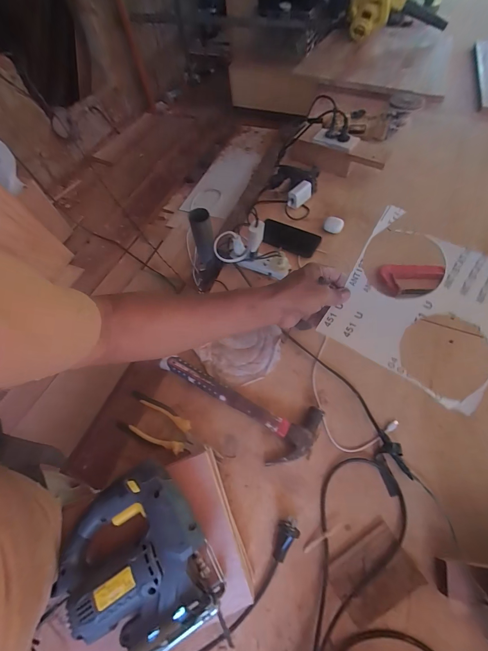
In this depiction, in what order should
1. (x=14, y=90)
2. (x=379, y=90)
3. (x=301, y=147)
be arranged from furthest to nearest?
1. (x=14, y=90)
2. (x=379, y=90)
3. (x=301, y=147)

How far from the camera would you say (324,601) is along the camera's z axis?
0.412 meters

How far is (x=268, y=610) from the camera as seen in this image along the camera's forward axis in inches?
16.47

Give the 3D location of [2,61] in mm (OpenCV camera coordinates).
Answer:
(-1377, -1504, 1628)

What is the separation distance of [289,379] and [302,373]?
0.089 ft

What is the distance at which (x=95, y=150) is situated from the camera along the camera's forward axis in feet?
7.402

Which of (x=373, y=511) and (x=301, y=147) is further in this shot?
(x=301, y=147)

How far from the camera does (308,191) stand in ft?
2.524

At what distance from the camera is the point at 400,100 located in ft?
2.798

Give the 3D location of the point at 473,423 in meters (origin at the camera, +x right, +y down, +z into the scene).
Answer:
(0.420, 0.179, 0.523)

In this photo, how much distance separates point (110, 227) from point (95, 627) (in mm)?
1969

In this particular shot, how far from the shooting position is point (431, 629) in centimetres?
39.9

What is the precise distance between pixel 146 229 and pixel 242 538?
1.863 meters

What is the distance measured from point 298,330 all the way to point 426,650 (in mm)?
499

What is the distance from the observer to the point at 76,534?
0.386 meters

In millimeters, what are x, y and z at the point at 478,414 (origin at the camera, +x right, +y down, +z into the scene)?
(434, 165, 529)

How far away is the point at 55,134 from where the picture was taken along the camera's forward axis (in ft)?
6.633

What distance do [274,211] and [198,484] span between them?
2.216 feet

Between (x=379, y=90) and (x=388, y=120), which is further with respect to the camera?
(x=379, y=90)

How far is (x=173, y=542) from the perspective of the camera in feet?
1.191

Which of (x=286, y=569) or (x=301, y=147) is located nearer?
(x=286, y=569)

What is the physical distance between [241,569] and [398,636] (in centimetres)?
23.4

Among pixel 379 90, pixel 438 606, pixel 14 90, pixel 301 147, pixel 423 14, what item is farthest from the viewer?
pixel 14 90
